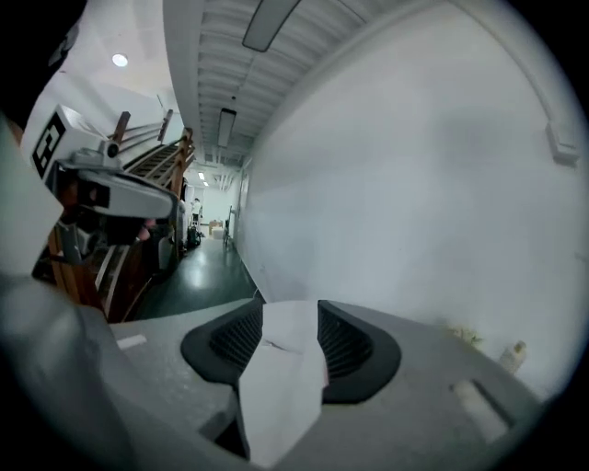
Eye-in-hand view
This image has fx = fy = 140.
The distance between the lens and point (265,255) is 1.54 m.
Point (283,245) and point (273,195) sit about 0.57 m from each other.
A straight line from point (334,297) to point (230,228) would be 4.08 m long.
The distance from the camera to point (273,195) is 1.41 m.
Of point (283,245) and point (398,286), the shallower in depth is point (398,286).
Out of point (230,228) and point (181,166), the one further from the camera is point (230,228).
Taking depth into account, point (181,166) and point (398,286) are 3.06 m apart.
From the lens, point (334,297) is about 0.64 m away.
